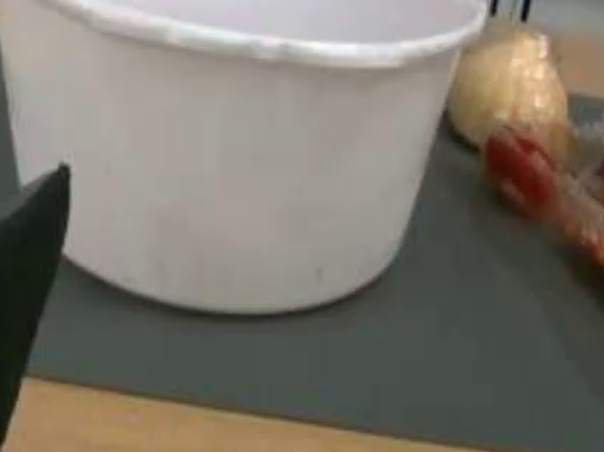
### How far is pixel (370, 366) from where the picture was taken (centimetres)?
26.8

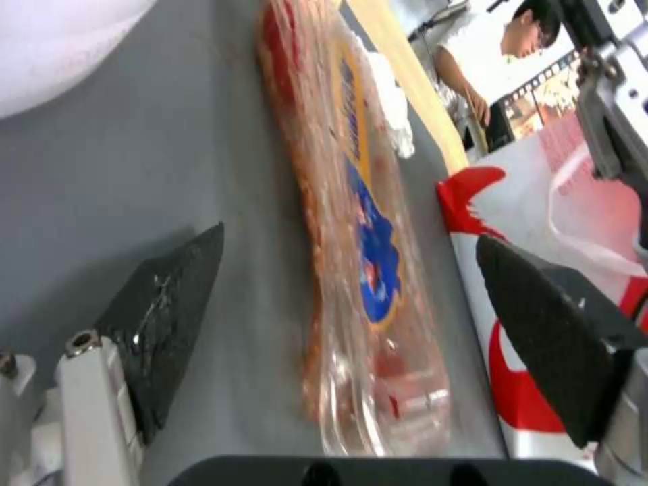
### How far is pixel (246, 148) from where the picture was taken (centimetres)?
15.7

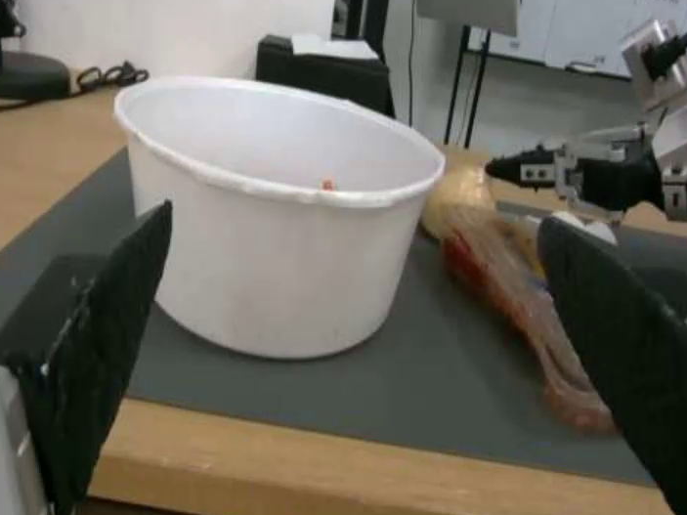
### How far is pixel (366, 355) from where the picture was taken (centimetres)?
30.8

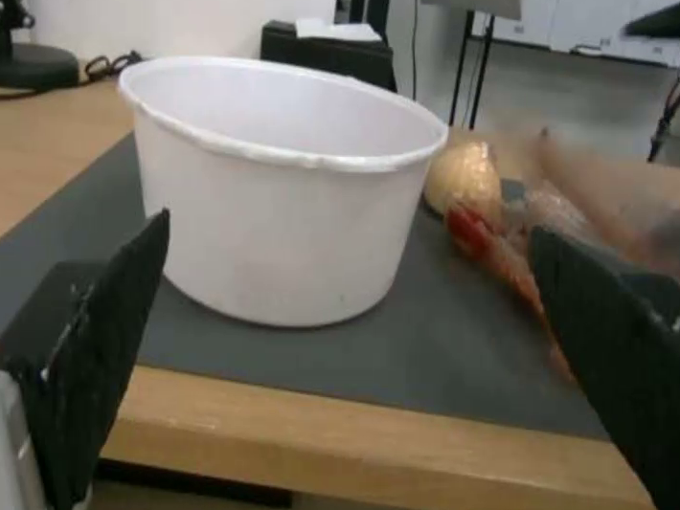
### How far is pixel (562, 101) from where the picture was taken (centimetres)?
302.3

